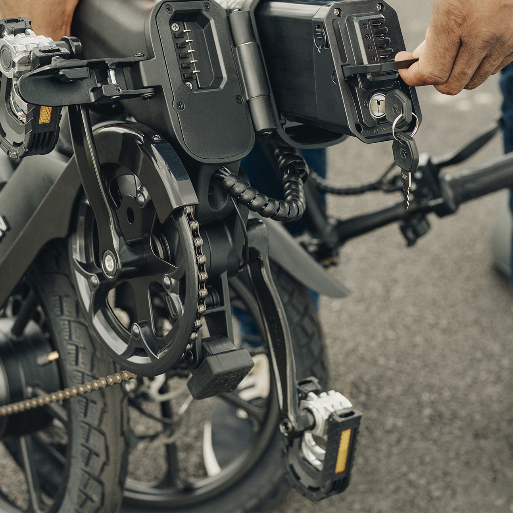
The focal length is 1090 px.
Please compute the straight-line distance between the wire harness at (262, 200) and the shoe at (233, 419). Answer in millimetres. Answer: about 517mm
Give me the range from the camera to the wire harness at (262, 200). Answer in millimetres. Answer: about 751mm
